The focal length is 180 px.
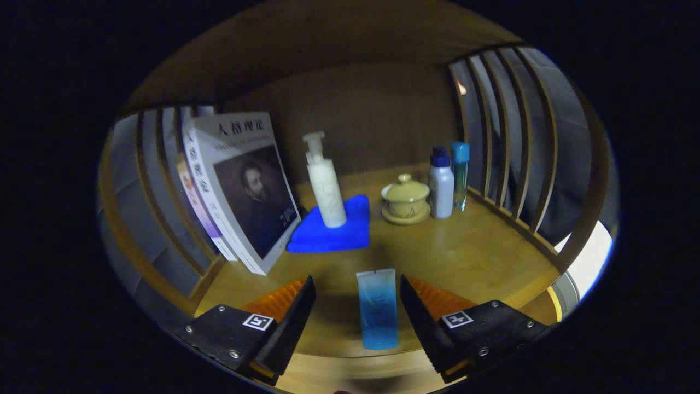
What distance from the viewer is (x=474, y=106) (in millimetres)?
242

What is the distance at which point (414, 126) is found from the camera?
325 millimetres

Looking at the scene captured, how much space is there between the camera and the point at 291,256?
26.3 cm

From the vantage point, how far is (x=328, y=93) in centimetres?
28.3

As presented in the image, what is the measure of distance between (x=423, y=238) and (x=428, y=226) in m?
0.033

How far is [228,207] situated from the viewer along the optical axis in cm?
17.8

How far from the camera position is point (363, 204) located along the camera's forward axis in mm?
350

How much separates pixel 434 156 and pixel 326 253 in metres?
0.242

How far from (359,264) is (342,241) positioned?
0.163 feet

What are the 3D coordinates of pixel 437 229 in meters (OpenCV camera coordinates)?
(0.132, 0.046, 0.269)

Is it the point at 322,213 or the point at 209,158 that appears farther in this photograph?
the point at 322,213

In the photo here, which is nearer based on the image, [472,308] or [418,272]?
[472,308]

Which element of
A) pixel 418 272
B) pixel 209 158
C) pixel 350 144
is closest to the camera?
pixel 209 158

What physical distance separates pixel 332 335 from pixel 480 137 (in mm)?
436

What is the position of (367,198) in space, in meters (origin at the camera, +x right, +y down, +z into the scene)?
(0.023, -0.013, 0.377)

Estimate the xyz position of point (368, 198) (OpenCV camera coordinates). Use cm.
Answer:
(2.7, -1.4, 39.8)

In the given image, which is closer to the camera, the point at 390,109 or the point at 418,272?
the point at 418,272

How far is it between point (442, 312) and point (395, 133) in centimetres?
35.1

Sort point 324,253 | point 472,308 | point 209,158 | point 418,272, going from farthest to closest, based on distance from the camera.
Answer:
point 324,253 → point 418,272 → point 209,158 → point 472,308

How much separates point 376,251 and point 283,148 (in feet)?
0.944

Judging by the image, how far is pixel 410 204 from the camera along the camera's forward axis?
0.272 m

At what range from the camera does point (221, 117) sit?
0.152 m

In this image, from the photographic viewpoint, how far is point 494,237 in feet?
0.697
